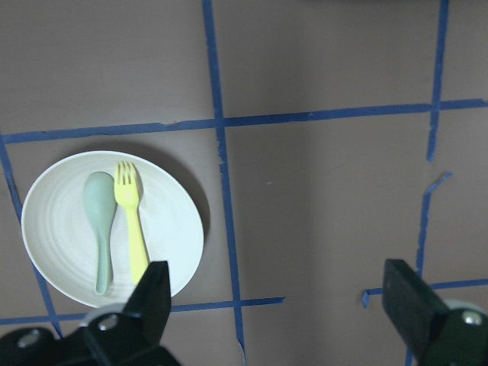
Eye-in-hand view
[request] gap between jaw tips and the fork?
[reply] 10.8 in.
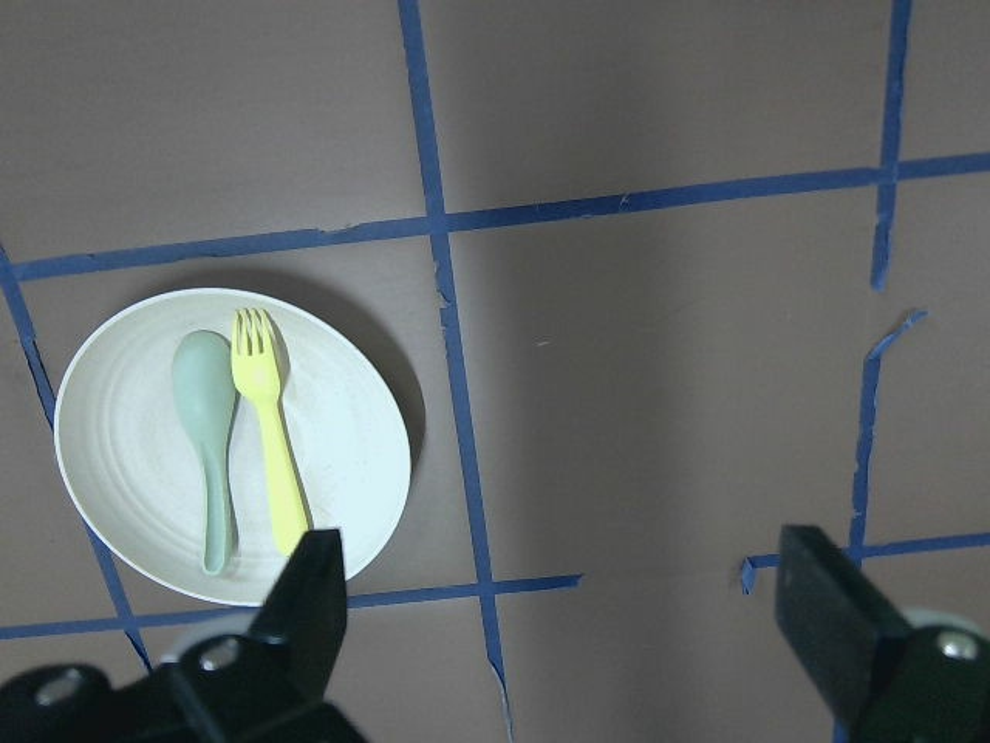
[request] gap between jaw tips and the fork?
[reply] 11.1 in.
